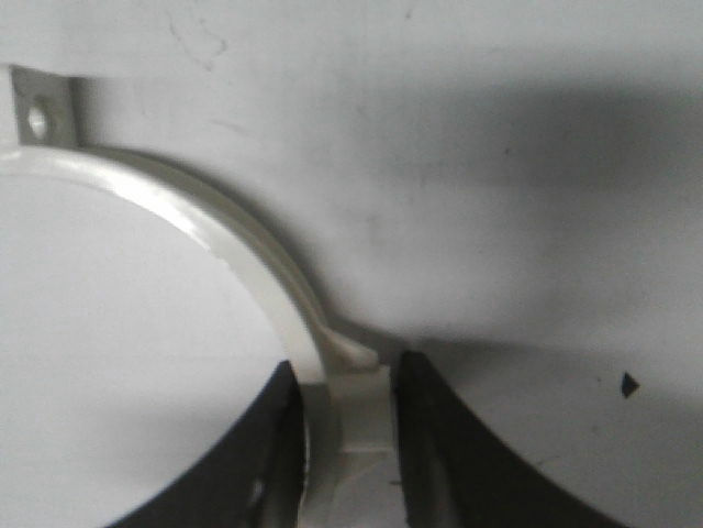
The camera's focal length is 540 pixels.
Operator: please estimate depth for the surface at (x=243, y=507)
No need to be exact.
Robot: Roughly 6 centimetres.
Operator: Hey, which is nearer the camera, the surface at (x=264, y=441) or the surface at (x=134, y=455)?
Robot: The surface at (x=264, y=441).
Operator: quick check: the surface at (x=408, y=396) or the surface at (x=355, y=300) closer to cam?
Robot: The surface at (x=408, y=396).
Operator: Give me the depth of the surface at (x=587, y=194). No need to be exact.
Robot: Roughly 12 centimetres.
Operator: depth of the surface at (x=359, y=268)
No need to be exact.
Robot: Roughly 13 centimetres.
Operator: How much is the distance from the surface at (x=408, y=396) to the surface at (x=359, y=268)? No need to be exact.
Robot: Roughly 4 centimetres.
